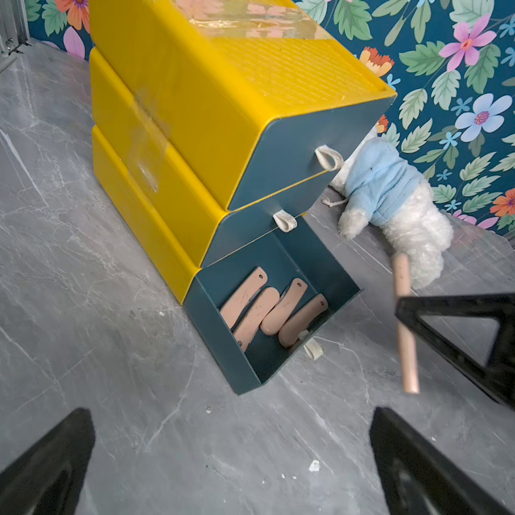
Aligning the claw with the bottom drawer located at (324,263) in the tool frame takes 11.7 cm right and 9.2 cm down.
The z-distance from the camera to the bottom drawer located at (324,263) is 38.8 cm.
